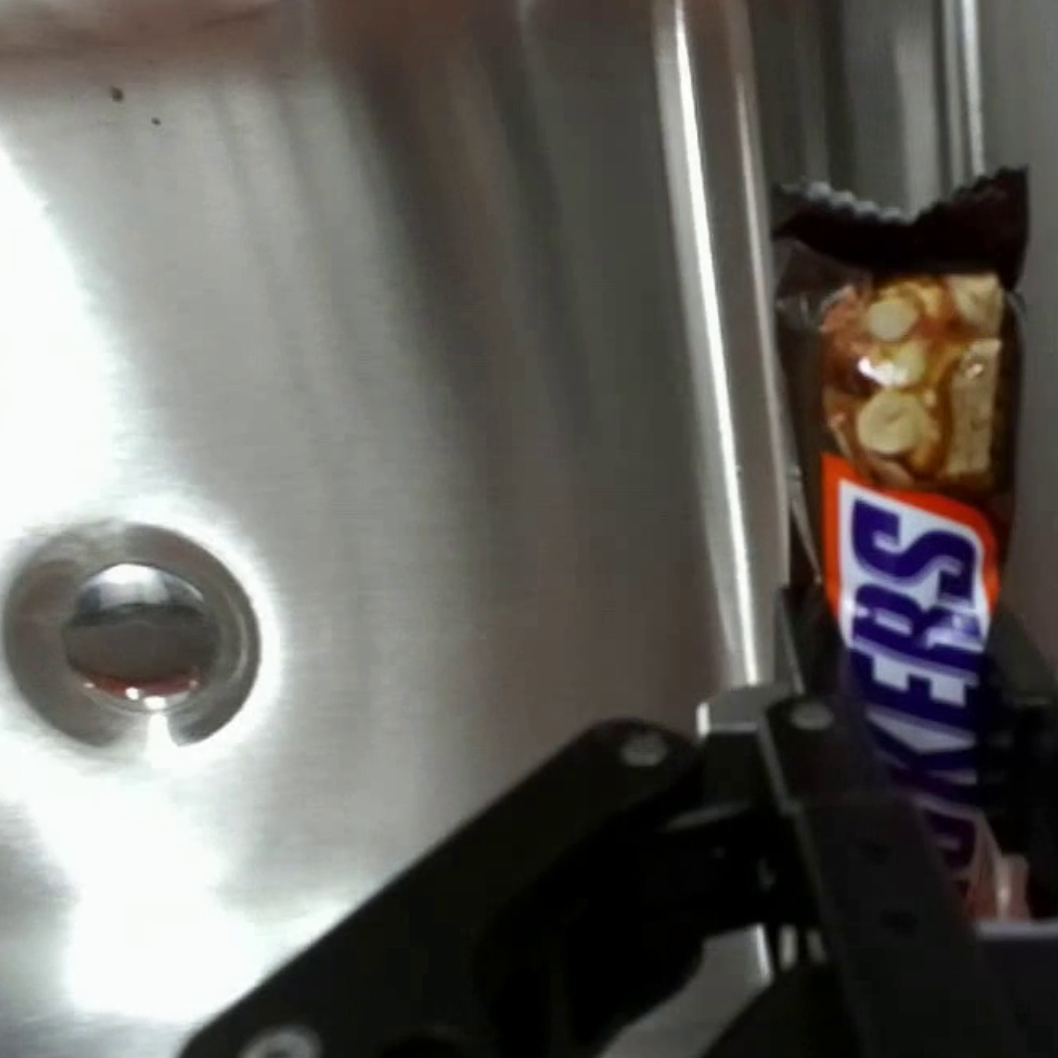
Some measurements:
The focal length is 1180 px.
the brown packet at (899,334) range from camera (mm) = 141
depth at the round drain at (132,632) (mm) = 329
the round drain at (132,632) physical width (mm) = 67
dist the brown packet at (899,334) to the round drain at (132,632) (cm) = 26.5
